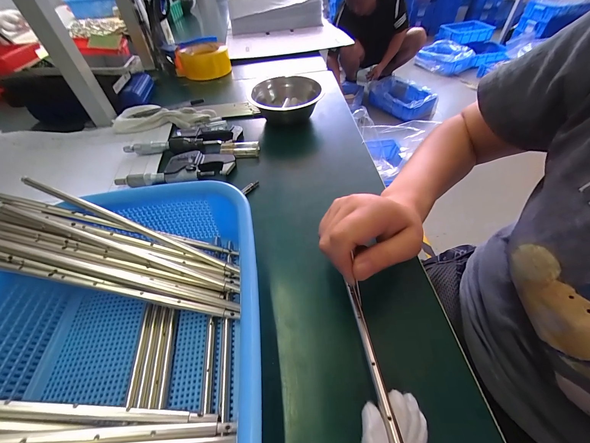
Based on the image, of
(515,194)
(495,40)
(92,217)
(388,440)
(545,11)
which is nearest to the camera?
(388,440)

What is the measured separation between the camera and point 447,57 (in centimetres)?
205.7

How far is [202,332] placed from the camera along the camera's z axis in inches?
9.13

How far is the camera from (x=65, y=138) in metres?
0.439

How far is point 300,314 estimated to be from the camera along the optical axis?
240mm

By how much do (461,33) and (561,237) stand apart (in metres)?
2.601

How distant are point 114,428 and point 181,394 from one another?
47 millimetres

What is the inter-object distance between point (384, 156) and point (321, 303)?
0.985 meters

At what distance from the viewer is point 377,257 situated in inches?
7.58

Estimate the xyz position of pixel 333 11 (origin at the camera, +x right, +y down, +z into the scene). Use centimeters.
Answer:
(31.4, -171.9, 212.8)

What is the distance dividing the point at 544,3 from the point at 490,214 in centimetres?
219.9

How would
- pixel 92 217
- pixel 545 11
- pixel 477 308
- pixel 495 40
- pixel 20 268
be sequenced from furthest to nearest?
pixel 495 40 > pixel 545 11 > pixel 477 308 > pixel 92 217 > pixel 20 268

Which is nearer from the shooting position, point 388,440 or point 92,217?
point 388,440

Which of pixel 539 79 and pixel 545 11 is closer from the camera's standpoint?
pixel 539 79

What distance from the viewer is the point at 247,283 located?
19.9cm

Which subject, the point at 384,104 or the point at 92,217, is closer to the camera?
the point at 92,217

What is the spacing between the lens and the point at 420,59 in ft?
6.493

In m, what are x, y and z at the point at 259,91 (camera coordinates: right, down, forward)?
(-0.060, -0.222, 0.444)

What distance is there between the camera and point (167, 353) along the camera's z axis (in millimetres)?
220

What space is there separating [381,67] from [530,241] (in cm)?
178.8

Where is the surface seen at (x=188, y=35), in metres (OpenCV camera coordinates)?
(-0.420, -0.730, 1.021)

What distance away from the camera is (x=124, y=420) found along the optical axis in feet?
0.547

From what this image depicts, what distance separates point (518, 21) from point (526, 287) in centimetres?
262.3
